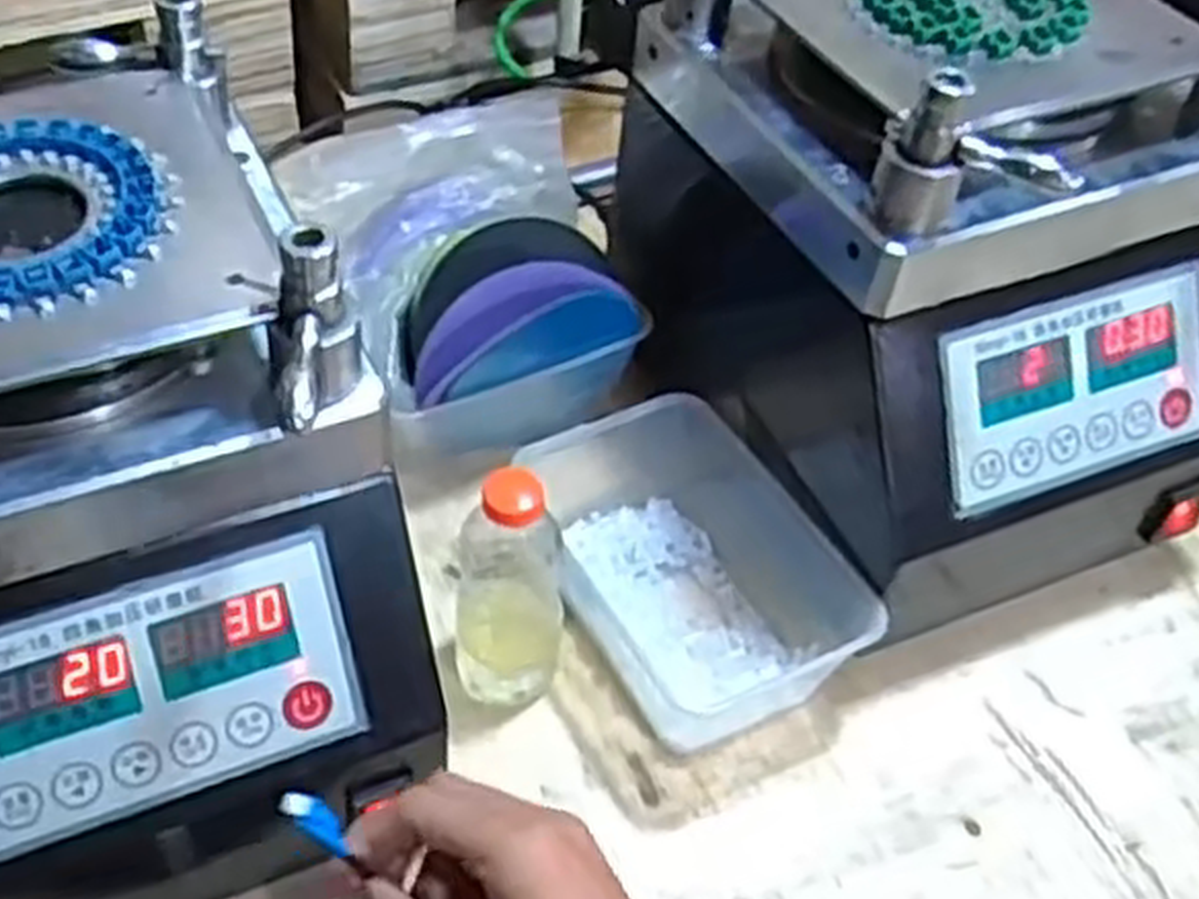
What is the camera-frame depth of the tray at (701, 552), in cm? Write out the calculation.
Edge pixels: (590, 422), (788, 710)
Actual size parallel to the image plane ≈ 18.0 cm
Size in pixels = √((788 − 590)² + (710 − 422)²) = 349 px
Focal length ≈ 1270 px
Depth = focal length × actual size / size in pixels = 1270 × 18.0 / 349 = 65.5 cm
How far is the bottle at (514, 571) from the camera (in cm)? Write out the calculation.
Edge pixels: (511, 464), (507, 709)
Actual size parallel to the image plane ≈ 11.6 cm
Size in pixels = √((511 − 507)² + (709 − 464)²) = 245 px
Depth = focal length × actual size / size in pixels = 1270 × 11.6 / 245 = 60.1 cm
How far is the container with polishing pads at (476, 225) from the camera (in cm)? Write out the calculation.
Edge pixels: (409, 118), (535, 441)
Actual size parallel to the image plane ≈ 20.0 cm
Size in pixels = √((535 − 409)² + (441 − 118)²) = 347 px
Depth = focal length × actual size / size in pixels = 1270 × 20.0 / 347 = 73.2 cm
